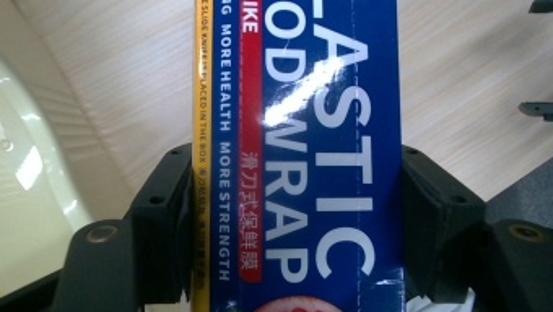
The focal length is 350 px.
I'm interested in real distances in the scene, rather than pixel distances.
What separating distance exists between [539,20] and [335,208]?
1.437ft

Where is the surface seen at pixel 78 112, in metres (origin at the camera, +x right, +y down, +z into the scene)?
(-0.166, -0.036, 0.285)

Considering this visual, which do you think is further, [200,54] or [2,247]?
[2,247]

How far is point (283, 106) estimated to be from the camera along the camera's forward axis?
0.088m

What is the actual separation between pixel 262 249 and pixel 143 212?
0.098 ft

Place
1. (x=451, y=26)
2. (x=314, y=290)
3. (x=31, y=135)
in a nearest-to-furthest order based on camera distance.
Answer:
1. (x=314, y=290)
2. (x=31, y=135)
3. (x=451, y=26)

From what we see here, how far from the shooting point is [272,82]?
0.088 metres

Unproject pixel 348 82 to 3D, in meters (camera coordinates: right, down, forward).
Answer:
(0.018, -0.019, 0.090)

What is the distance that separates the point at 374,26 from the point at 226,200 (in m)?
0.059

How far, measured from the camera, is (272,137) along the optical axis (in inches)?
3.41

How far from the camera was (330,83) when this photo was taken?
9.0 cm

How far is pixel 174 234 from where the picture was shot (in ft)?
0.231

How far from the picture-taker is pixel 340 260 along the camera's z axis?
0.086m

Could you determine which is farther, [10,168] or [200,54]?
[10,168]

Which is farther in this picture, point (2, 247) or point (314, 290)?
point (2, 247)

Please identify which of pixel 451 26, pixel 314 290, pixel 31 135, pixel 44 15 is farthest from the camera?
pixel 451 26

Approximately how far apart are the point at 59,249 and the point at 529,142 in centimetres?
49.2

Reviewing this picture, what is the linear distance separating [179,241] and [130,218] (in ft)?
0.037

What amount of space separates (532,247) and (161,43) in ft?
1.005

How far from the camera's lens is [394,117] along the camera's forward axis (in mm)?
91

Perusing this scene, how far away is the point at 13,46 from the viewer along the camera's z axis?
18.8cm

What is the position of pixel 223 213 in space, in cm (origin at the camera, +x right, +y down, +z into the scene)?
(-1.3, 1.4, 8.4)

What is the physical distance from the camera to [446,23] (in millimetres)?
369
